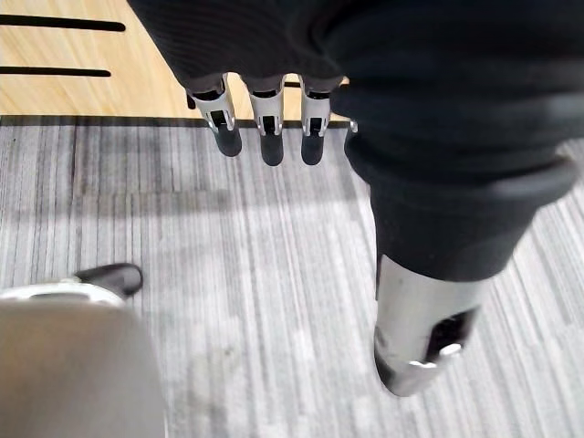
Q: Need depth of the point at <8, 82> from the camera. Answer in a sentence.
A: The depth of the point at <8, 82> is 402 millimeters.
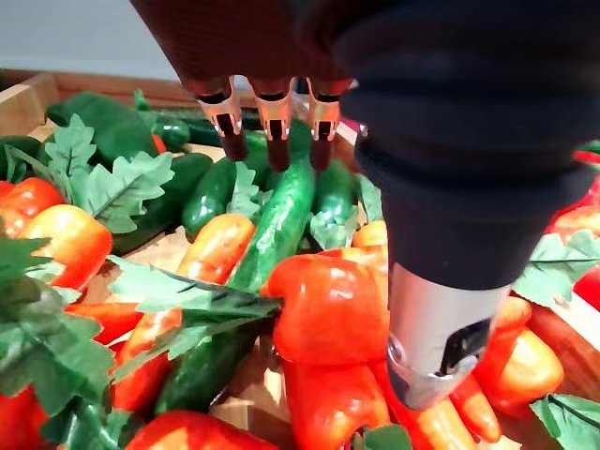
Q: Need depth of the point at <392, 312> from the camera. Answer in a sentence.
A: The depth of the point at <392, 312> is 91 millimeters.
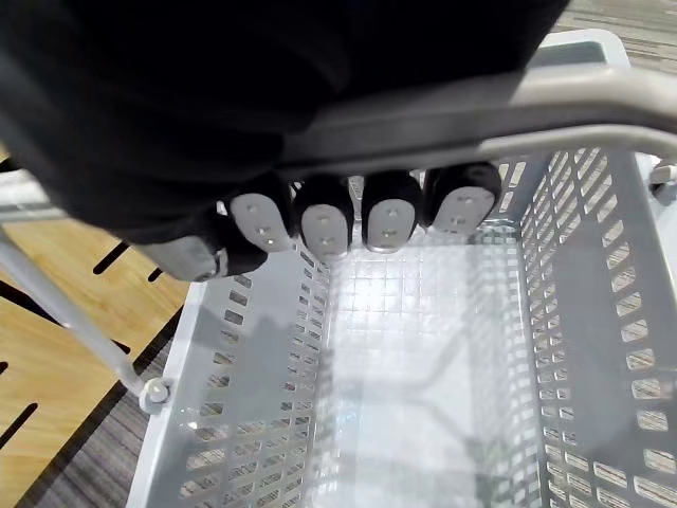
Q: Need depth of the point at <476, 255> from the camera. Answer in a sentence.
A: The depth of the point at <476, 255> is 361 millimeters.
